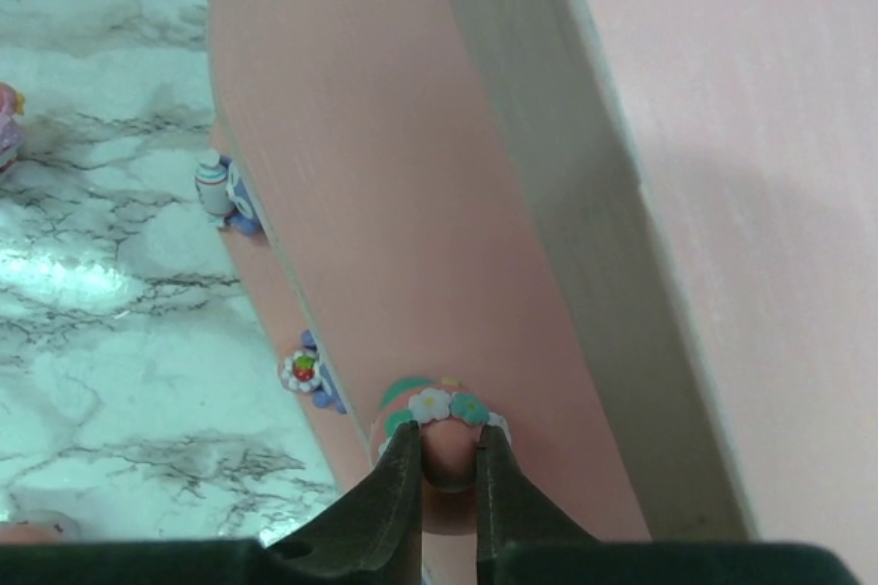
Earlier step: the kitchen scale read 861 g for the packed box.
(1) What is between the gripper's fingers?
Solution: A round pinkish knob on a piece decorated with white and green flowers.
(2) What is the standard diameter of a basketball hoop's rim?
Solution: 18 inches (about 46 cm)
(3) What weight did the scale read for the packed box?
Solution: 861 g
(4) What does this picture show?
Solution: A dark two-fingered gripper is at a round pinkish piece ringed with small flowers, beside pink panels and small decorated figures on a marble-patterned surface.
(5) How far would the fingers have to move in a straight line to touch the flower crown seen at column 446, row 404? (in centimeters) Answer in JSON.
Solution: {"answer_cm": 1.0}
